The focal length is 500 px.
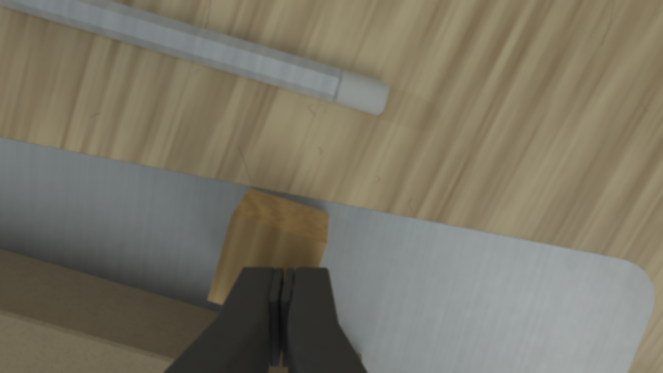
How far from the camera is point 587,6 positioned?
137mm

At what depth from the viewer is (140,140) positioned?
0.149 m

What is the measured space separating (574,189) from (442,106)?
48 millimetres

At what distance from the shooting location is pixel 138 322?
145mm

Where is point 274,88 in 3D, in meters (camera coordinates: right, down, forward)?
(-0.017, -0.028, 0.145)

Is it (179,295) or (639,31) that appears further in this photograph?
(179,295)

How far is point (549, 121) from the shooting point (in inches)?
5.74

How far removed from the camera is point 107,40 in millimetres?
142

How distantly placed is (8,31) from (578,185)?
0.173m

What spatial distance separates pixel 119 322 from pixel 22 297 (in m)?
0.027

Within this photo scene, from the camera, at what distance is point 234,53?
0.134 metres

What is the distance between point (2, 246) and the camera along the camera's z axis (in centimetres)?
15.9

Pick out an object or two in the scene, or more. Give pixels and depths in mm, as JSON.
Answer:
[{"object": "pencil", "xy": [212, 50], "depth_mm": 134}, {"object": "block", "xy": [268, 238], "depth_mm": 129}]

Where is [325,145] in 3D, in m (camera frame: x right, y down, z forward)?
(-0.002, -0.012, 0.149)

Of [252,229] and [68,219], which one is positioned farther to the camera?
[68,219]

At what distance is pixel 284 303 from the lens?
0.109 metres

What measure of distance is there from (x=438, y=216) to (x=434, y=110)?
33 mm
